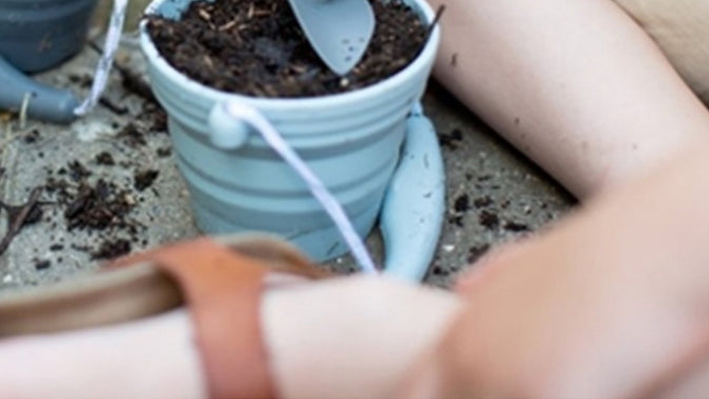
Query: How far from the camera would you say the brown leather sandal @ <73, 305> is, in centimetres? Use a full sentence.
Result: The brown leather sandal @ <73, 305> is at a depth of 82.4 centimeters.
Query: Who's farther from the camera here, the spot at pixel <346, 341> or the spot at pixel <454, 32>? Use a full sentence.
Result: Between the spot at pixel <346, 341> and the spot at pixel <454, 32>, the object deeper in the scene is the spot at pixel <454, 32>.
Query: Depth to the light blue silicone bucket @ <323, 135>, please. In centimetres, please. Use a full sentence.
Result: Along the camera's viewing axis, the light blue silicone bucket @ <323, 135> is 89.7 centimeters out.
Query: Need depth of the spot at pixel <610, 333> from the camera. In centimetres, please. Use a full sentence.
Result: The depth of the spot at pixel <610, 333> is 76.5 centimeters.
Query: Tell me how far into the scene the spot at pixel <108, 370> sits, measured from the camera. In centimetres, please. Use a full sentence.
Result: The spot at pixel <108, 370> lies at roughly 81.7 centimeters from the camera.
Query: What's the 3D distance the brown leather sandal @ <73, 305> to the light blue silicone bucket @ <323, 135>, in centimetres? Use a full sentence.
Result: The distance of the brown leather sandal @ <73, 305> from the light blue silicone bucket @ <323, 135> is about 12.6 centimeters.
